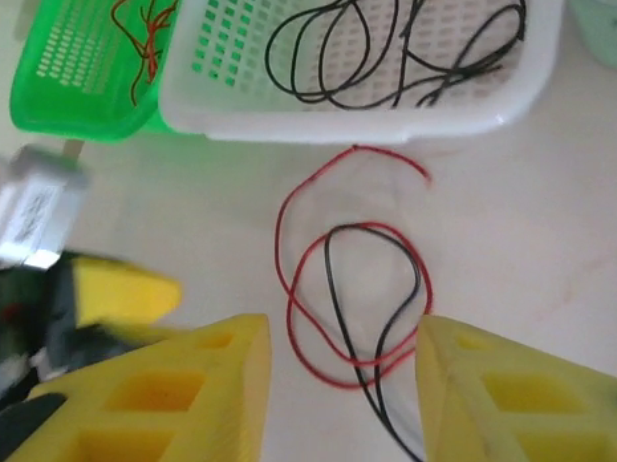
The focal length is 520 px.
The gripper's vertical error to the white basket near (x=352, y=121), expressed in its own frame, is 0.031 metres down.
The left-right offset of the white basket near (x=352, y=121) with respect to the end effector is 0.005 metres right.
